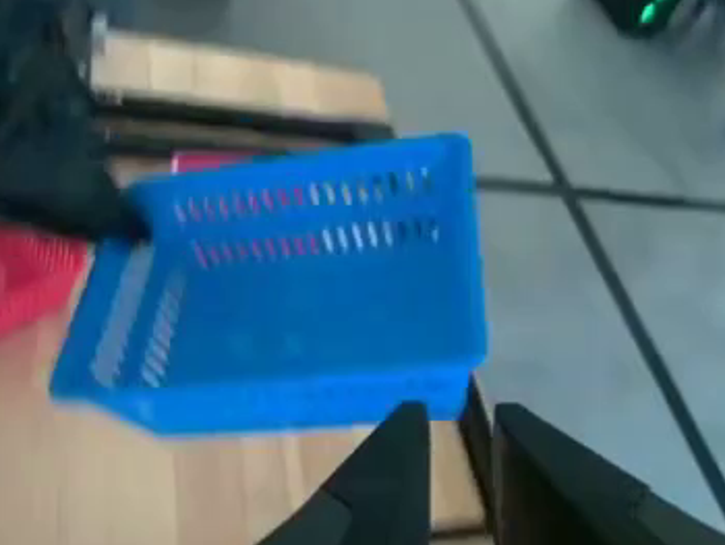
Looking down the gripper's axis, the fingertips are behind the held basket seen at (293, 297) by 193 mm.
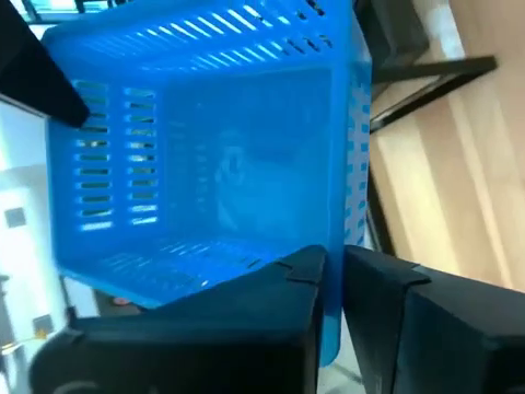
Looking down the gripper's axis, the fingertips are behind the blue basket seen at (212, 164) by 91 mm.
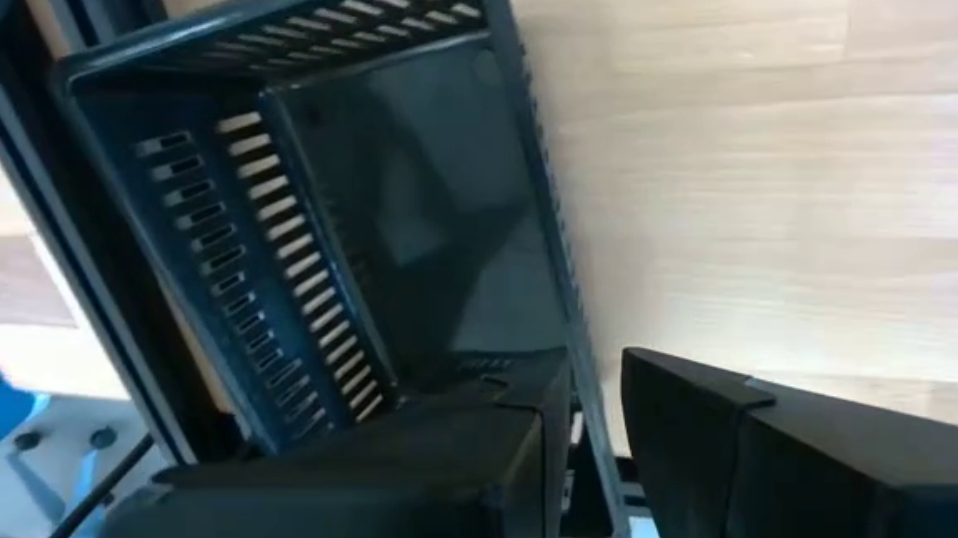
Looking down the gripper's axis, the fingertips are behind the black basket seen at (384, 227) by 91 mm.
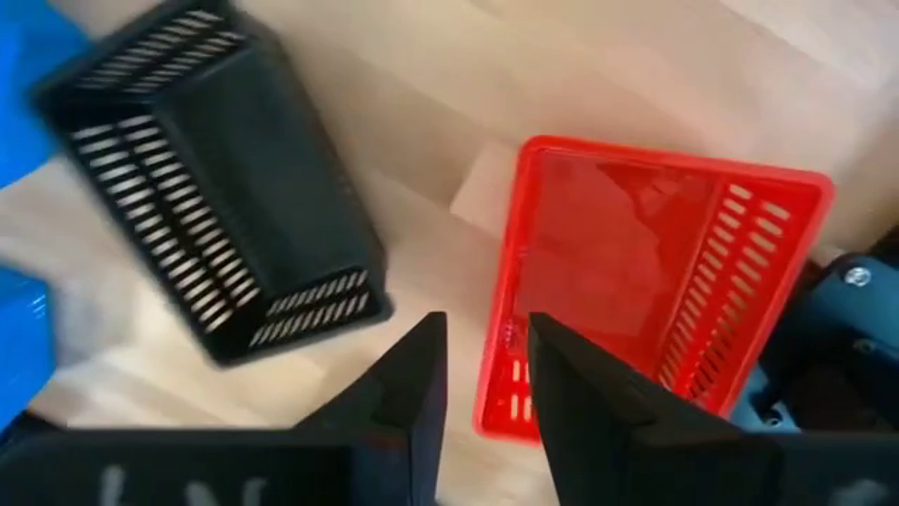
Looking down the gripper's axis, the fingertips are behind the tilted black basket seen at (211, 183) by 148 mm.
